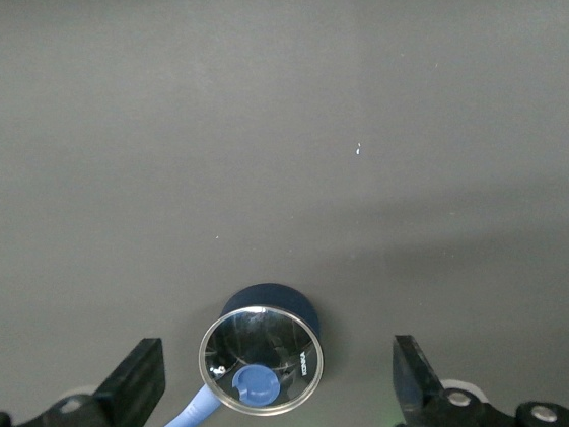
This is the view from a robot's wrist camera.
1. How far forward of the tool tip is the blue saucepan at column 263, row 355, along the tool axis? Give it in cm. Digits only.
37.7
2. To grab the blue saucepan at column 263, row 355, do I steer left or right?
left
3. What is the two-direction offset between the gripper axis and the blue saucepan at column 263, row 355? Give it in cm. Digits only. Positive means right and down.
-4.9, 17.3
